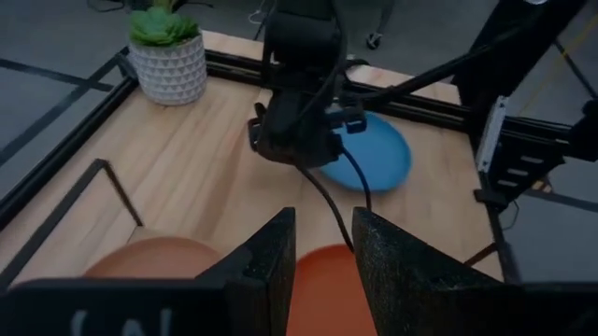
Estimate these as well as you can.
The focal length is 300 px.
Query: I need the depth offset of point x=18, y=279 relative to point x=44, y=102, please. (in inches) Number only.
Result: -54.7
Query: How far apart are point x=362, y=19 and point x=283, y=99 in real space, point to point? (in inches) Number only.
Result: 118.6
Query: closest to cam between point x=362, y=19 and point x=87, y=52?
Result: point x=87, y=52
